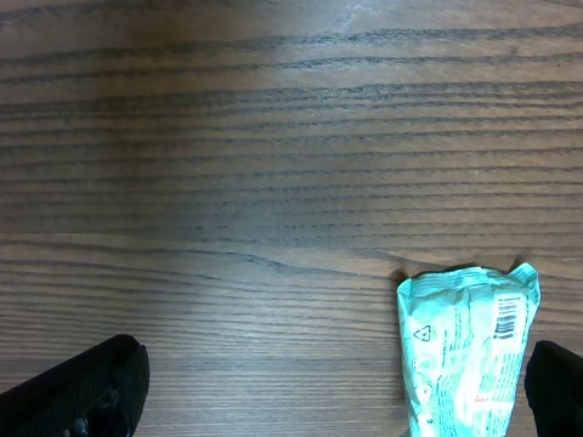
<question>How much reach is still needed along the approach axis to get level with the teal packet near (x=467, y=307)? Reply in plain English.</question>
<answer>Roughly 9.0cm ahead of the tips.</answer>
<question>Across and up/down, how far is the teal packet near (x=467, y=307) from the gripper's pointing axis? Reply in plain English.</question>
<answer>Shift 7.0cm to the right and 5.7cm down.</answer>
